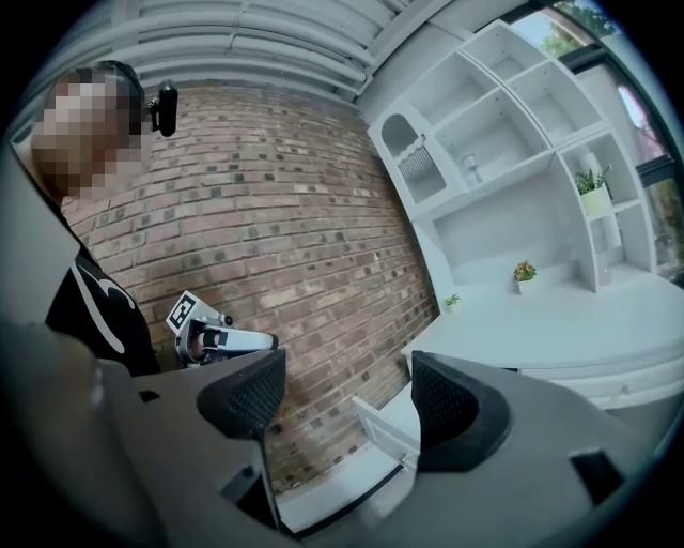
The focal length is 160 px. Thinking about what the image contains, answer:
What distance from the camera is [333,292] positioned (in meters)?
0.607

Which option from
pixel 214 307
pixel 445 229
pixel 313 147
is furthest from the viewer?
pixel 445 229

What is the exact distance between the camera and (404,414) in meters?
0.410

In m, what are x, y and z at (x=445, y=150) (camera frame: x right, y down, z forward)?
(0.486, -0.583, 0.584)

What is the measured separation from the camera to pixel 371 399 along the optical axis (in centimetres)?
58.3

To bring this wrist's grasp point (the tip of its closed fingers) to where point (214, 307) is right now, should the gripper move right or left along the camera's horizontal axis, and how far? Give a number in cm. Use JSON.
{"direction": "left", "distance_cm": 36.4}

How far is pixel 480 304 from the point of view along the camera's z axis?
645mm

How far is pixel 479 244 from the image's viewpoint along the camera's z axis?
29.53 inches

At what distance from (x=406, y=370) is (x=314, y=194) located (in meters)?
0.955

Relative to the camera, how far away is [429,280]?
98.3cm

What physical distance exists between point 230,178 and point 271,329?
558mm

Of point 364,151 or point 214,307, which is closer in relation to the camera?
point 214,307

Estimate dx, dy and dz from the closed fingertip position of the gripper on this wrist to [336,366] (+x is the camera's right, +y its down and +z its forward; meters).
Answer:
(-0.018, 0.290, 0.437)

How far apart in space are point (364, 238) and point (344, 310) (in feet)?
1.166

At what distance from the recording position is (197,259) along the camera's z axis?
0.383m

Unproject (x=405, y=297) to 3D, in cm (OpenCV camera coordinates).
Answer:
(33.1, 12.7, 82.0)

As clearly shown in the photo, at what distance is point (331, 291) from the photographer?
60.3 centimetres

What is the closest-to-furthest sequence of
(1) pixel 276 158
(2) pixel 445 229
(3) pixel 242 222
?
(3) pixel 242 222 < (1) pixel 276 158 < (2) pixel 445 229

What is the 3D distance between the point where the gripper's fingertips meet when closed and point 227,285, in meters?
0.462

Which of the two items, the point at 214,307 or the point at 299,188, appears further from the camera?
the point at 299,188

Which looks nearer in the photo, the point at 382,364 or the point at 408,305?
the point at 382,364

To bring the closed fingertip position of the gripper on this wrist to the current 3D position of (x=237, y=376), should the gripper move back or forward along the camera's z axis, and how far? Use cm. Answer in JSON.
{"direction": "back", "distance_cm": 5.6}

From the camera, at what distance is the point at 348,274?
660mm

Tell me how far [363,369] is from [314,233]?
1.907 ft

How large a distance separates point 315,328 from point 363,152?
3.628 feet

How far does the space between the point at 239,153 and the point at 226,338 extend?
71.3 centimetres

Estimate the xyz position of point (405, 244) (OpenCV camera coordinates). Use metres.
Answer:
(0.374, -0.170, 0.923)
